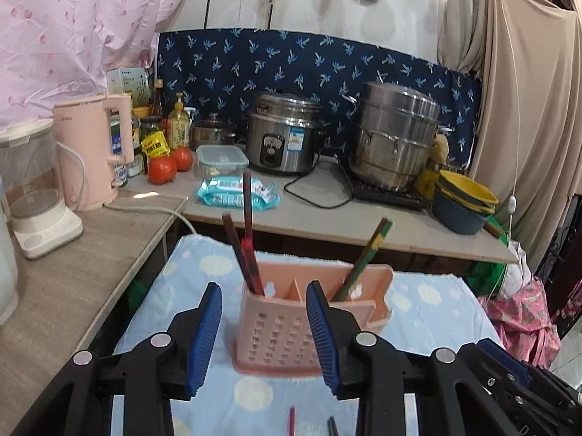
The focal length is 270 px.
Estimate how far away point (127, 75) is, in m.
0.841
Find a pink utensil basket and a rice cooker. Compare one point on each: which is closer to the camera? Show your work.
Pink utensil basket: at (275, 340), depth ≈ 27.8 cm
Rice cooker: at (285, 137), depth ≈ 81.1 cm
Comparison: 27.8 < 81.1
Closer: pink utensil basket
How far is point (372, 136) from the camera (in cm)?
73.2
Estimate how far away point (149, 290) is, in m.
0.422
